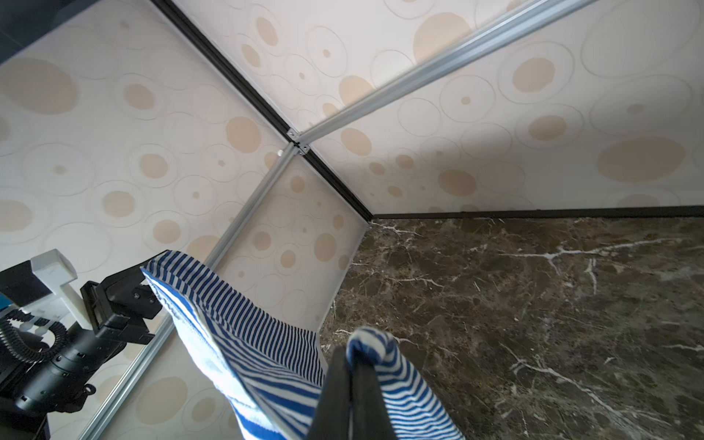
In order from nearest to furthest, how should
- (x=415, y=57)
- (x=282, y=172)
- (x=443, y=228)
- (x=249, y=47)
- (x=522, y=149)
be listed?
1. (x=415, y=57)
2. (x=522, y=149)
3. (x=249, y=47)
4. (x=443, y=228)
5. (x=282, y=172)

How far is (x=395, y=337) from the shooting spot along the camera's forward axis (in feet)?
2.178

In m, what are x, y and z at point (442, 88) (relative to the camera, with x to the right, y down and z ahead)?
(0.186, -0.245, 0.499)

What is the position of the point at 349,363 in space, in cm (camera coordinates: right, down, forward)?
(-0.1, 4.6, 8.4)

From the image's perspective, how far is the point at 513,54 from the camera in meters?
0.400

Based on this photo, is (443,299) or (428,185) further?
(428,185)

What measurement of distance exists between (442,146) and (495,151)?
0.384ft

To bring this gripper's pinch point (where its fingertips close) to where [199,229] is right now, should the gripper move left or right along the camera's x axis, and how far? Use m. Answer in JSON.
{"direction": "left", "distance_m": 0.418}

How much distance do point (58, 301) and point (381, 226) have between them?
81.7 centimetres

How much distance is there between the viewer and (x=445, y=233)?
2.444 feet

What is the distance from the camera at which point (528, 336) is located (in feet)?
1.585

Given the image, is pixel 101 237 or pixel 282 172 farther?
pixel 282 172

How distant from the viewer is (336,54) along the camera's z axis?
1.765 feet

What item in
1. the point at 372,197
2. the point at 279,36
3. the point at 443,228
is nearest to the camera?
the point at 279,36

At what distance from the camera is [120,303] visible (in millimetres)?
311

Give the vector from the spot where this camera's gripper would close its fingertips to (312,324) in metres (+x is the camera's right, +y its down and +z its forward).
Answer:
(-0.144, 0.316, 0.819)

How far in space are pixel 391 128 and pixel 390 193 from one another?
0.932 ft

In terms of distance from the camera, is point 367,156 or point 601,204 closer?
point 601,204

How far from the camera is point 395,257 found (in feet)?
2.711

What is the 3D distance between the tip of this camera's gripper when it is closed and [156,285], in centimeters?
12.5

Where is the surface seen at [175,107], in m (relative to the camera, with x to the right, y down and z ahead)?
(-0.461, -0.271, 0.649)

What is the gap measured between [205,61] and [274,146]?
276 millimetres

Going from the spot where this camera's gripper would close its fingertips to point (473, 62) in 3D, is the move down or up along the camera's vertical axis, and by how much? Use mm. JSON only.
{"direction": "up", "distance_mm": 306}

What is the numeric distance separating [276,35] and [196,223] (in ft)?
1.606

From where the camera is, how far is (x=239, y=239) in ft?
2.465

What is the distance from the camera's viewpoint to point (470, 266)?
25.10 inches

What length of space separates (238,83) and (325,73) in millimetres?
311
